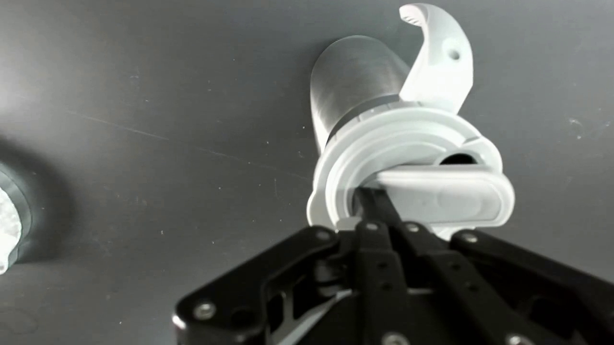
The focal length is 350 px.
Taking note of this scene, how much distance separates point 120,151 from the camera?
0.410 metres

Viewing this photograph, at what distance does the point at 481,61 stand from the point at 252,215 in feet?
1.063

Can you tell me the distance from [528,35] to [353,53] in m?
0.202

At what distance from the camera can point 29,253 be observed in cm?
46.6

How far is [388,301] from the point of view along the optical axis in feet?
0.270

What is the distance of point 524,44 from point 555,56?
0.039 metres

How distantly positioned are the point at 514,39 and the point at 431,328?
0.392 meters

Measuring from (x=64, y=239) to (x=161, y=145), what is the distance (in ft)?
0.639

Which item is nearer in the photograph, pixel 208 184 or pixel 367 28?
pixel 367 28

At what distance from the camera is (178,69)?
37.4 cm

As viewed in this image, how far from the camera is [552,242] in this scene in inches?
19.48

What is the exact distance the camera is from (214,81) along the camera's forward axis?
0.381 meters

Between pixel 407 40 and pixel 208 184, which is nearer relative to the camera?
pixel 407 40

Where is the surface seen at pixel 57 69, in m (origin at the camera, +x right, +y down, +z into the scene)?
(-0.262, -0.109, 0.368)

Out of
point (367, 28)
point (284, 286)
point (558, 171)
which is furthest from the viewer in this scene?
point (558, 171)

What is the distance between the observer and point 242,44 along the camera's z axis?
366 millimetres

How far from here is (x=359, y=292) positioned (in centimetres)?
9.0

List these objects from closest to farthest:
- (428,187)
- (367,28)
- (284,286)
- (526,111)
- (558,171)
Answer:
(284,286), (428,187), (367,28), (526,111), (558,171)

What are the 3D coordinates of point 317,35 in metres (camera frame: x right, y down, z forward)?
(0.009, -0.145, 0.365)

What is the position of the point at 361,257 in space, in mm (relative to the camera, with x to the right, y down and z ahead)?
(15, 24, 102)

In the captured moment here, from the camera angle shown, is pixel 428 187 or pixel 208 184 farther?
pixel 208 184

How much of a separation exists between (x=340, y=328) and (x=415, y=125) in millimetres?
114

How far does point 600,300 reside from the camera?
0.302ft
